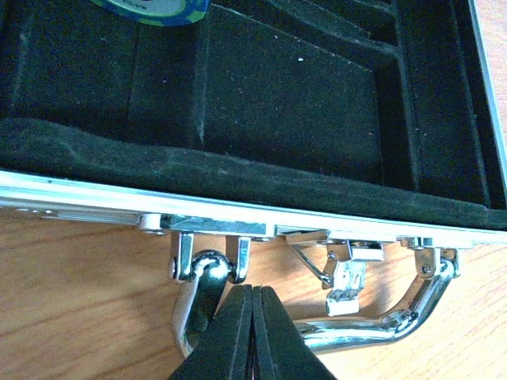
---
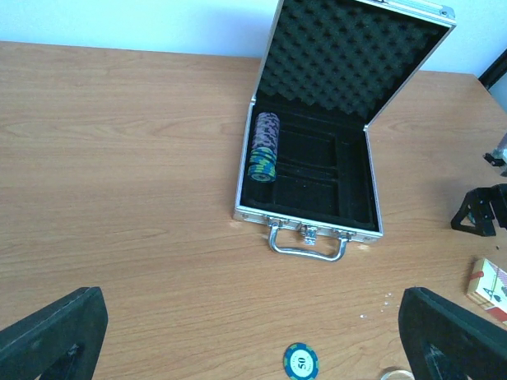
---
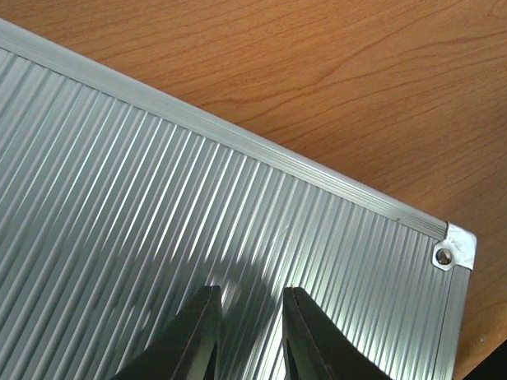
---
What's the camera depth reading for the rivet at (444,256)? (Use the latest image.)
The rivet at (444,256) sits about 125 millimeters away.
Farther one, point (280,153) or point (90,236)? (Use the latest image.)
Point (280,153) sits farther back.
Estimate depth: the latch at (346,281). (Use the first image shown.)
108 millimeters from the camera.
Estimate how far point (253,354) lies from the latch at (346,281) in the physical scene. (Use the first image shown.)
roughly 49 millimeters
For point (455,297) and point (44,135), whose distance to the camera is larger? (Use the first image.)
The more distant is point (455,297).
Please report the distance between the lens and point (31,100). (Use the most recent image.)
That's 105 millimeters.
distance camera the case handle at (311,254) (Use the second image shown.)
Close to 422 millimeters.
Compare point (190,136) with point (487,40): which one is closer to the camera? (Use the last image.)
The nearer one is point (190,136).
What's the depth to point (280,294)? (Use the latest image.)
Looks like 108 millimeters.
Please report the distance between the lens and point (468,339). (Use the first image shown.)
Approximately 159 millimeters.
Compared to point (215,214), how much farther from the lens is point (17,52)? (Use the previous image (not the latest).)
About 86 millimeters further away.
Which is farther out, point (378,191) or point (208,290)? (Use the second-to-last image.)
It's point (378,191).
